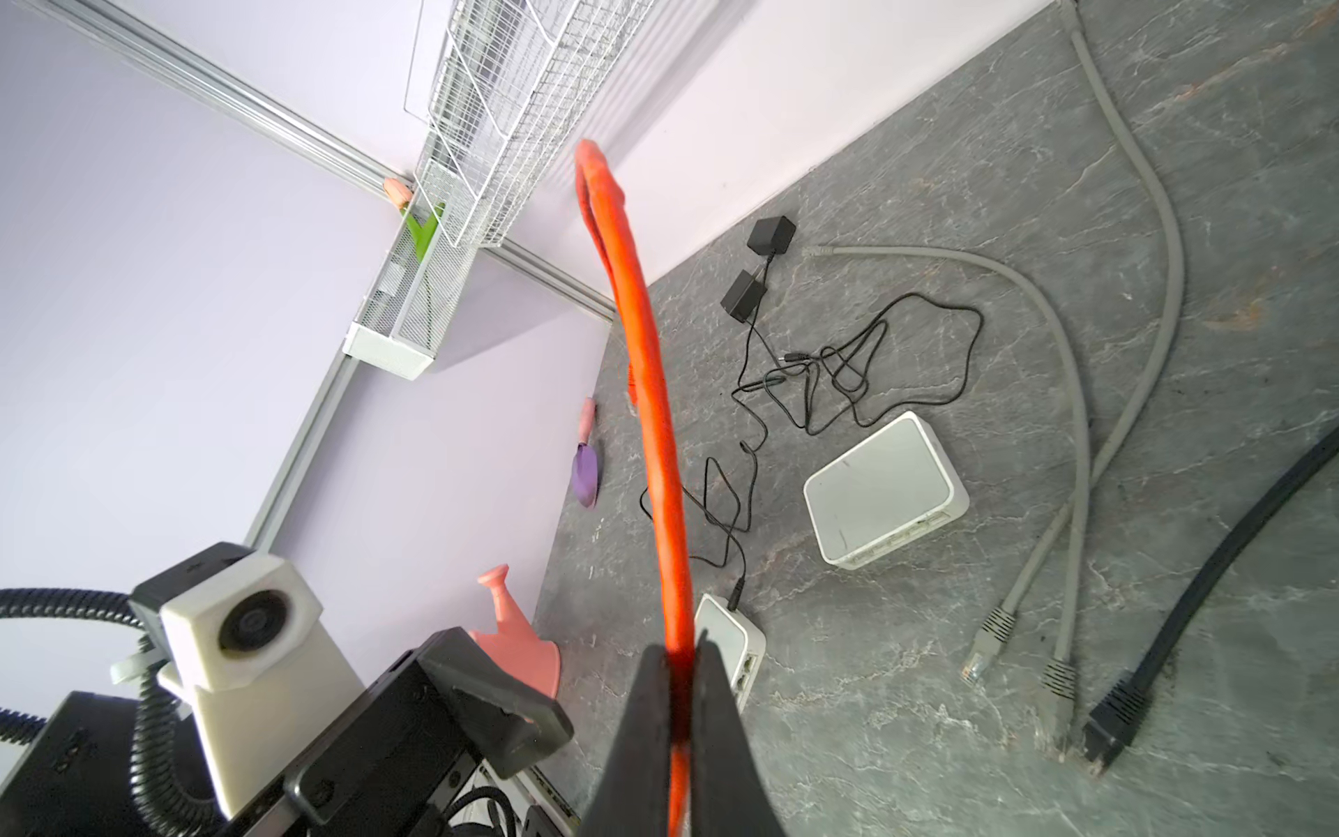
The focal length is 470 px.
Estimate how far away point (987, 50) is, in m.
0.42
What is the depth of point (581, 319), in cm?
97.1
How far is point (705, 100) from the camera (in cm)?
56.1
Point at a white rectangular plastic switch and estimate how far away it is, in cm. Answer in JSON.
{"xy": [886, 492], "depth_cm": 32.5}
